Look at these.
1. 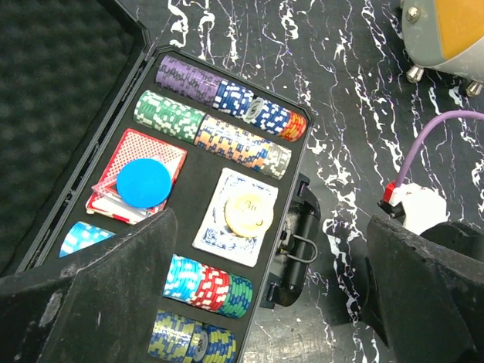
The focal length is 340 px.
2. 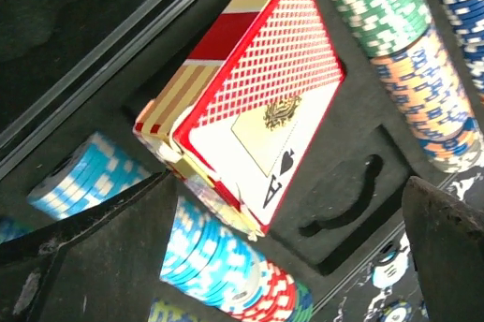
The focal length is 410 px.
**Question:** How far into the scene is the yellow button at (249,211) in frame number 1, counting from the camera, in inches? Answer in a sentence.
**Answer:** The yellow button at (249,211) in frame number 1 is at a depth of 13.4 inches.

